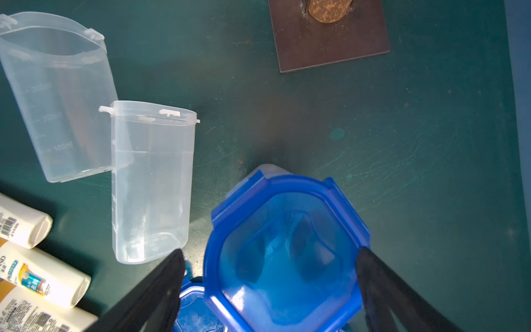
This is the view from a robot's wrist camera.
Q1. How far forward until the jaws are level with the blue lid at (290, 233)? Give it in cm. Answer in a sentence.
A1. The forward offset of the blue lid at (290, 233) from the gripper's fingertips along the approach axis is 1.5 centimetres.

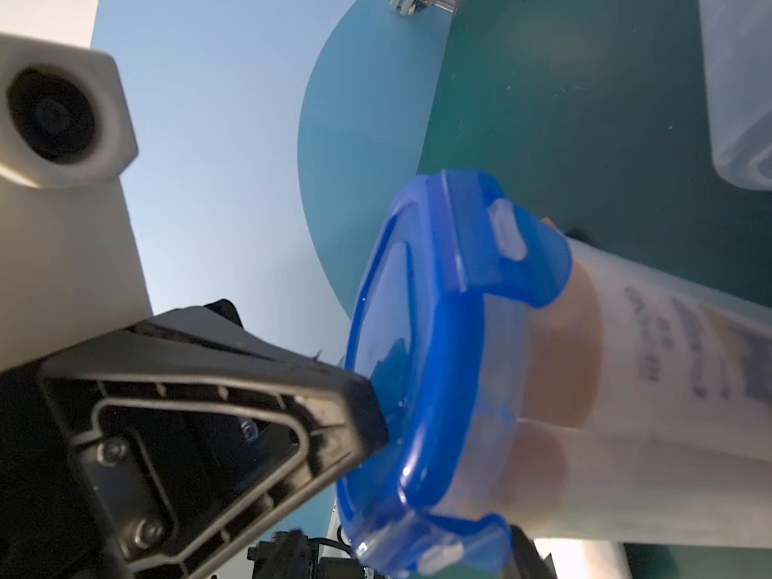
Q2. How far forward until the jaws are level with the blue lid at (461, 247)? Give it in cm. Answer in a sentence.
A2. The forward offset of the blue lid at (461, 247) from the gripper's fingertips along the approach axis is 1.4 centimetres.

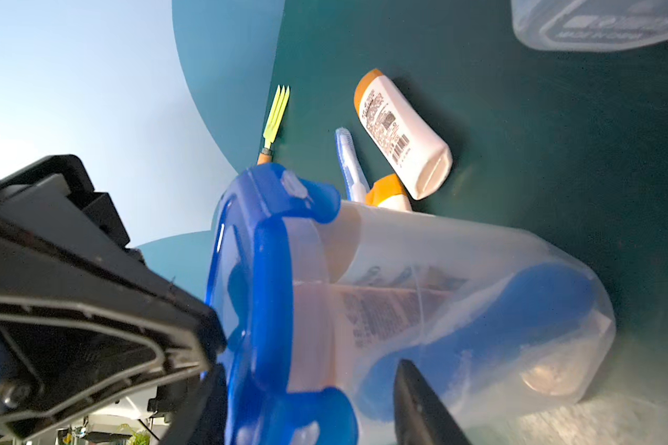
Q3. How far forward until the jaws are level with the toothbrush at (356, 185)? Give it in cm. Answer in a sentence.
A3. The forward offset of the toothbrush at (356, 185) from the gripper's fingertips along the approach axis is 21.5 centimetres.

